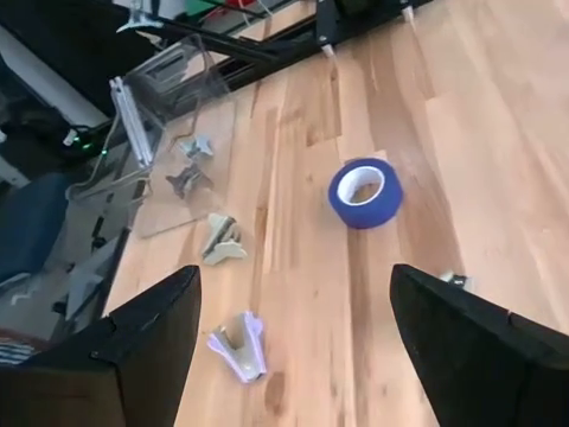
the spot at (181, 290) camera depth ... 9 cm
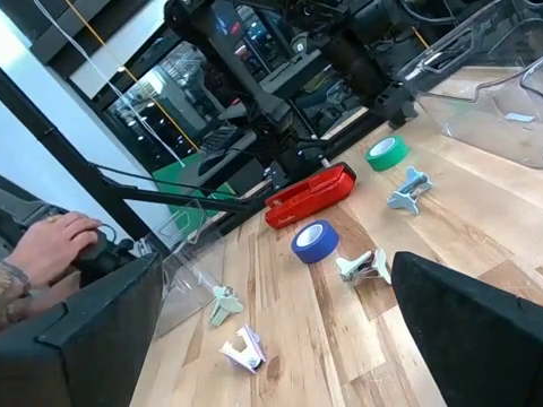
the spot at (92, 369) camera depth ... 7 cm
